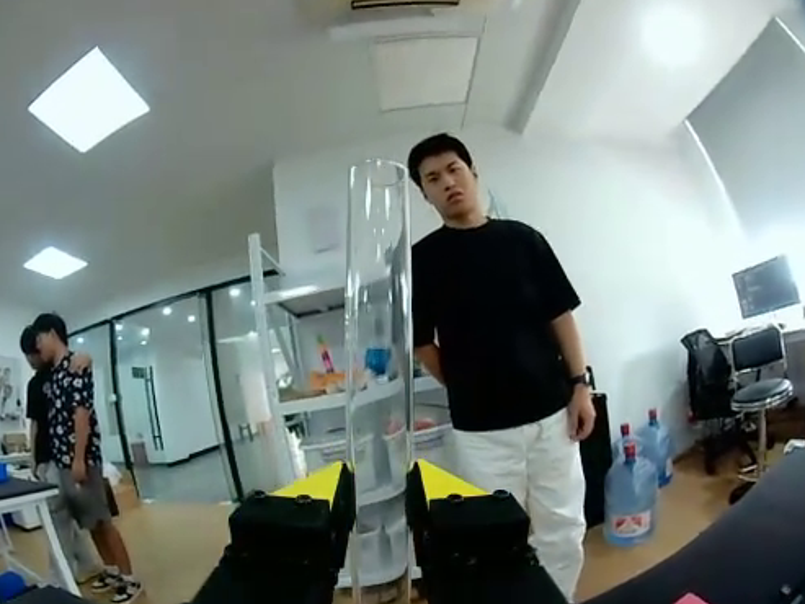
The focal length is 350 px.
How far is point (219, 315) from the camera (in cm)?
333.1
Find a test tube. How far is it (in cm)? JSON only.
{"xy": [376, 229], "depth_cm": 11.2}
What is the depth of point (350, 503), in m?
0.097
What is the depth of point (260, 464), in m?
3.243
